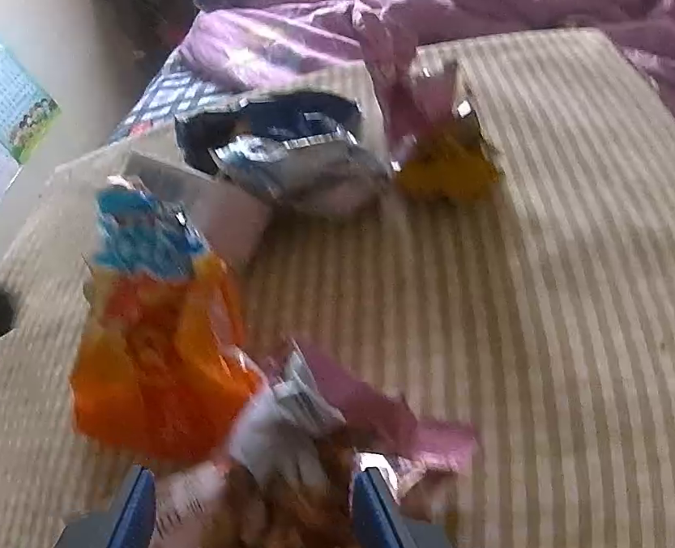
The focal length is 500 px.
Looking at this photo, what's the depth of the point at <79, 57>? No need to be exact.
215cm

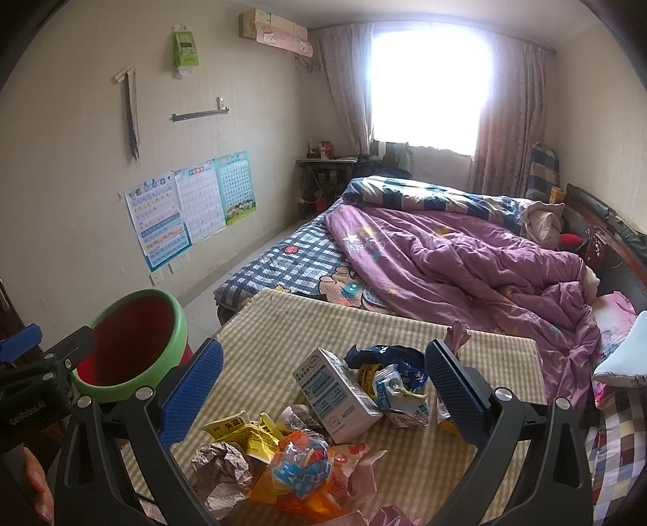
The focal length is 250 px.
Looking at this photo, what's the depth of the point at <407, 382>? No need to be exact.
28cm

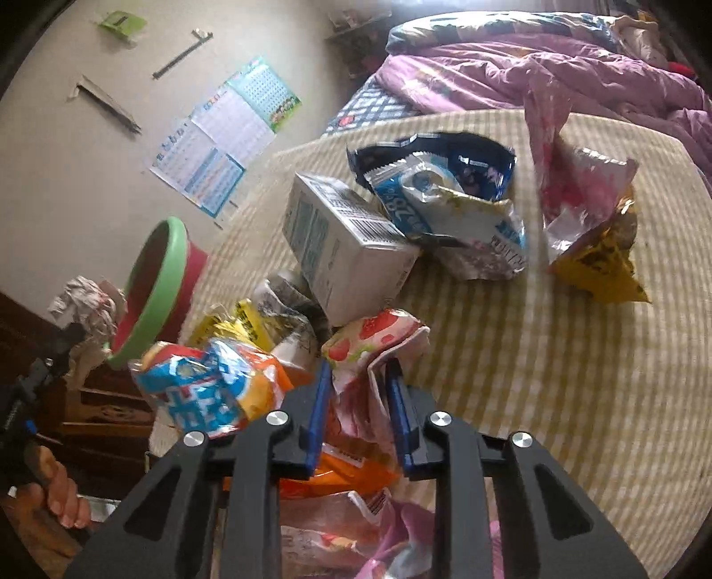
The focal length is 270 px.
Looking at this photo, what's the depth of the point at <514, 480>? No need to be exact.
5cm

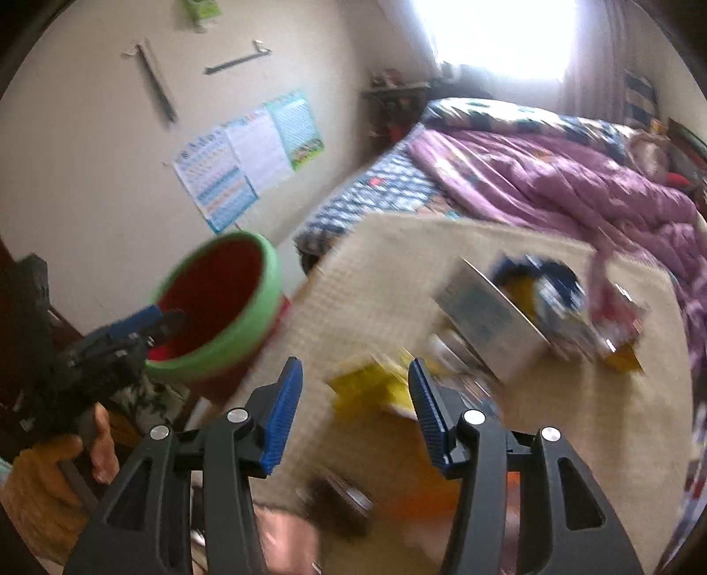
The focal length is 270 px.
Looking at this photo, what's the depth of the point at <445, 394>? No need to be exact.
9cm

